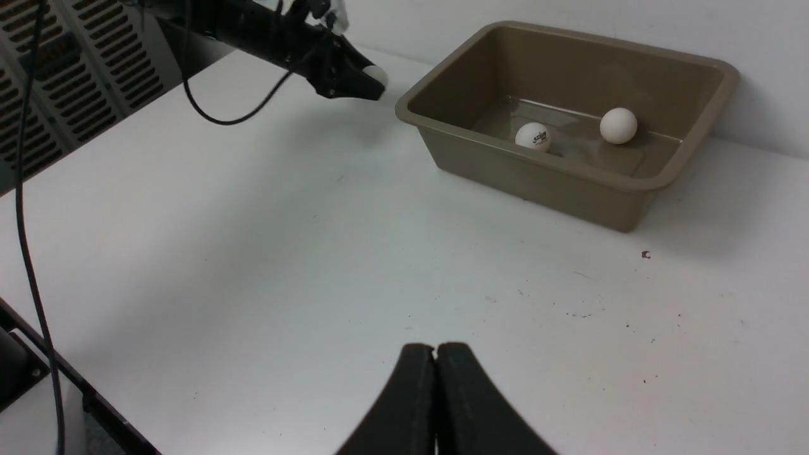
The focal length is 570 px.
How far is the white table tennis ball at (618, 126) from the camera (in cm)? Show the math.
True size ≈ 4.0 cm
Edge pixels: (600, 126), (637, 126)
Size in the image = 637 - 600 = 37 px
Depth = focal length * true size / size in the image = 570 * 4.0 / 37 = 61.6 cm
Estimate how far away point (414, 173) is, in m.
0.70
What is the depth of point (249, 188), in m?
0.73
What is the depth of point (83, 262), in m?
0.67
